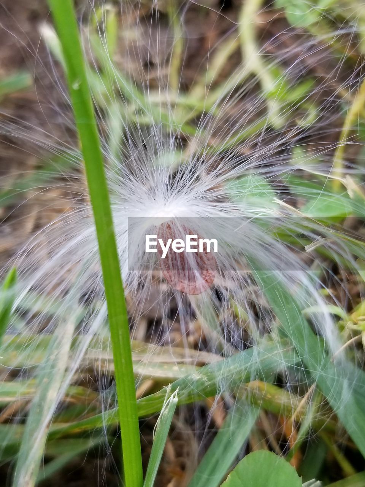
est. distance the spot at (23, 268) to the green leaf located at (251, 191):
0.026 m
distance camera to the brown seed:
0.072 m
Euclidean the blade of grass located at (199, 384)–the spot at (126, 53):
0.038 m
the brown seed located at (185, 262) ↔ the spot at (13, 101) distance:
0.029 m
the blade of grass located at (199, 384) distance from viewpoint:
0.068 m
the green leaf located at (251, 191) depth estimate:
0.072 m
